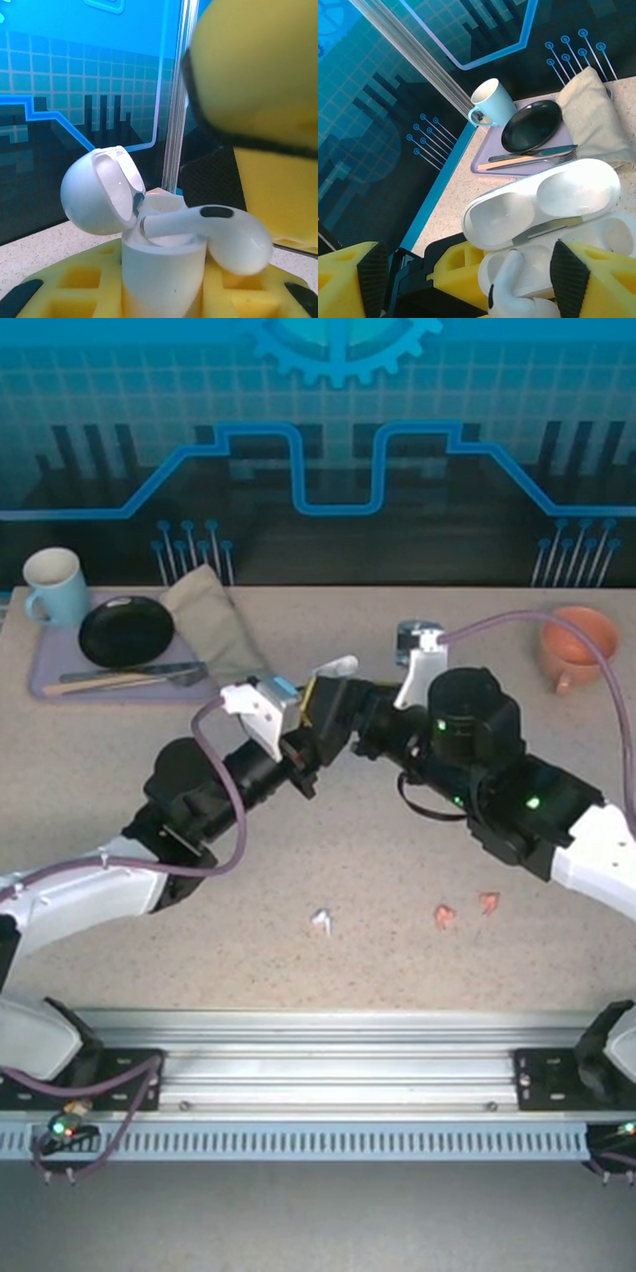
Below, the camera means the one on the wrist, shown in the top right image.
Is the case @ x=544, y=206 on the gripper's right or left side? right
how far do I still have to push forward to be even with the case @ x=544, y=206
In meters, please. 0.016
